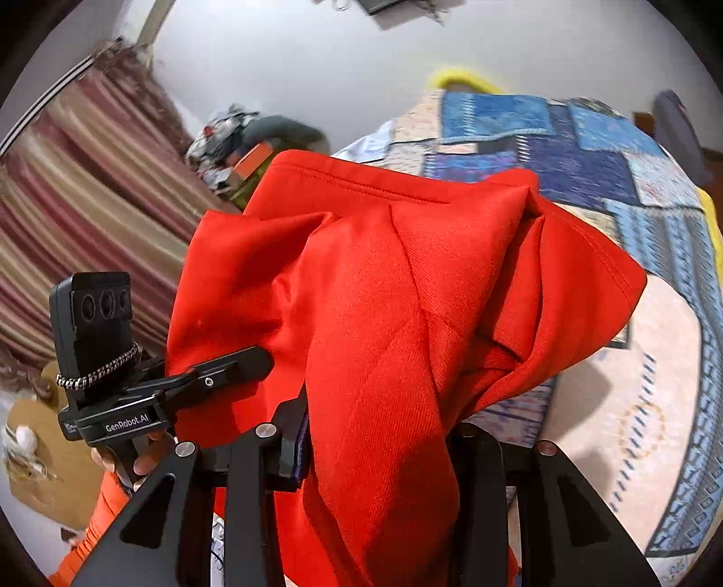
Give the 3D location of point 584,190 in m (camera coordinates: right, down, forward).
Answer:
(0.308, -0.160, 0.270)

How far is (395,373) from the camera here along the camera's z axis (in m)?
0.069

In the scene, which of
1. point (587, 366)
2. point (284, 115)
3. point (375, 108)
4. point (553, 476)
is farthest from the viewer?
point (284, 115)

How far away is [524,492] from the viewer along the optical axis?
0.059 m

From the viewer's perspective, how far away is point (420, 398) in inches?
2.55

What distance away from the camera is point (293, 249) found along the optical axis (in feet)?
0.504

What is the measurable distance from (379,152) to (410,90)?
2.853 feet

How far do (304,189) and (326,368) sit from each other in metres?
0.126

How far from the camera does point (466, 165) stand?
487mm

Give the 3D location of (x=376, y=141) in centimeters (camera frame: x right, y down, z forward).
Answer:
(3.2, -43.6, 64.3)

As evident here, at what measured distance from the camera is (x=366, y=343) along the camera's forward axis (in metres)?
0.077

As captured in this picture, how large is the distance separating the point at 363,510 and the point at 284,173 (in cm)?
18.9

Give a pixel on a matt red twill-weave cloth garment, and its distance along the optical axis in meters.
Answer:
(384,316), 0.079 meters

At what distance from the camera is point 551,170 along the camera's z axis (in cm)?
31.5

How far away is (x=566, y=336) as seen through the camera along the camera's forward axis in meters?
0.077

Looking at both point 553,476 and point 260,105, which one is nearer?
point 553,476

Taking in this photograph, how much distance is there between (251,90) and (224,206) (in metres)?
0.804

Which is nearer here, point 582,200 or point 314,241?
point 314,241
